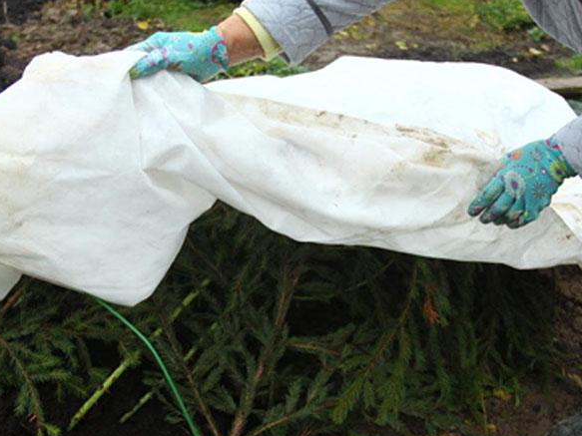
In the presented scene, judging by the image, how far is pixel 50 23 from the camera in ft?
16.6

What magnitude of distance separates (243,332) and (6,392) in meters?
0.60

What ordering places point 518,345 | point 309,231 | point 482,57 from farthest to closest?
1. point 482,57
2. point 518,345
3. point 309,231

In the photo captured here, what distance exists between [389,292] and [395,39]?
2.92m

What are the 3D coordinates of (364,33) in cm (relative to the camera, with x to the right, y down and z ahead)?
(40, -100, 505)

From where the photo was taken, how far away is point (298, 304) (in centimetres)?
239

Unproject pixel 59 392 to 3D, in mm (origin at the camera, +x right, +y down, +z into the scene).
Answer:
(-533, 402, 2097)

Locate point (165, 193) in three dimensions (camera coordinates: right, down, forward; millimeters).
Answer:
(-255, -51, 1863)

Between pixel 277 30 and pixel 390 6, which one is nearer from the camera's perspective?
pixel 277 30

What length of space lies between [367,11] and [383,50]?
2.87 m

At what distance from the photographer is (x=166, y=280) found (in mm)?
2178

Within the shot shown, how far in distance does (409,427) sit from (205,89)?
100cm

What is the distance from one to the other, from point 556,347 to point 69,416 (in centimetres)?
142

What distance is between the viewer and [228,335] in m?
2.14

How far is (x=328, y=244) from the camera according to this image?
2.24m

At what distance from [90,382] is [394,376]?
2.31 feet

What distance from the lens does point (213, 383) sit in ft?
6.87

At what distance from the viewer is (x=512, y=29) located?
5.21m

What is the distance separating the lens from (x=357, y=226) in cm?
200

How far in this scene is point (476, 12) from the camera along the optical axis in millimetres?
5423

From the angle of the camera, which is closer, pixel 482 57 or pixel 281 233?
pixel 281 233

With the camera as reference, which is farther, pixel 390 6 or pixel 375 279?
pixel 390 6

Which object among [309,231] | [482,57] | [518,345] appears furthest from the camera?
[482,57]
